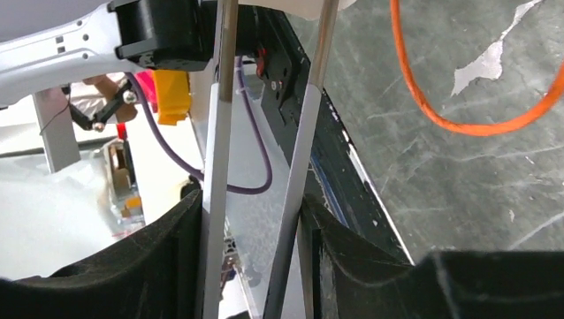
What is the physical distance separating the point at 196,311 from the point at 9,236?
3683 millimetres

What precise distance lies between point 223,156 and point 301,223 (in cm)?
3.2

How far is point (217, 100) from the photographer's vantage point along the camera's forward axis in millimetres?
124

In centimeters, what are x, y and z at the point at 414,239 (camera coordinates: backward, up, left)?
(-26.9, -5.5, -9.1)

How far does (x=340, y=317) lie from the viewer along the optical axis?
6.3 centimetres

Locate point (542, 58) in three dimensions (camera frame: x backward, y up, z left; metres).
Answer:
(-0.169, 0.044, -0.113)

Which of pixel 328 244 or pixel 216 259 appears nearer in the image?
pixel 328 244

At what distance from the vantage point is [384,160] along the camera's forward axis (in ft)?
0.931

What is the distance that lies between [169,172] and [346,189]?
2.766m

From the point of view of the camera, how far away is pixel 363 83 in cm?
29.0

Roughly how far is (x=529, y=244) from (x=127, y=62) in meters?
0.359

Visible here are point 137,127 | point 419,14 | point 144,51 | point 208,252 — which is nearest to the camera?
point 208,252

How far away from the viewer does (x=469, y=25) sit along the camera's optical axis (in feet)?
0.650

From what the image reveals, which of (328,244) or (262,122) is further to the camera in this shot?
(262,122)

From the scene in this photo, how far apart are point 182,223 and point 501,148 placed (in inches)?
6.53

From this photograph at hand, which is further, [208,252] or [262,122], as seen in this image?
[262,122]

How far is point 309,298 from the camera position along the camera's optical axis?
0.329 ft

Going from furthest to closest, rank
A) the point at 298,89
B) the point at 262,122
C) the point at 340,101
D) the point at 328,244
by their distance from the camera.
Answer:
1. the point at 262,122
2. the point at 298,89
3. the point at 340,101
4. the point at 328,244

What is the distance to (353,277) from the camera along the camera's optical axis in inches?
2.43

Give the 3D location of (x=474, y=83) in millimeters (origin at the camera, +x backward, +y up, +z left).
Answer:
(-203, 40, -101)

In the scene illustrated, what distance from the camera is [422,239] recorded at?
0.262 meters

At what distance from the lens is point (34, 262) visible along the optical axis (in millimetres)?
3002

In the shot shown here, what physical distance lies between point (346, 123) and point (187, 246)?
0.235 metres
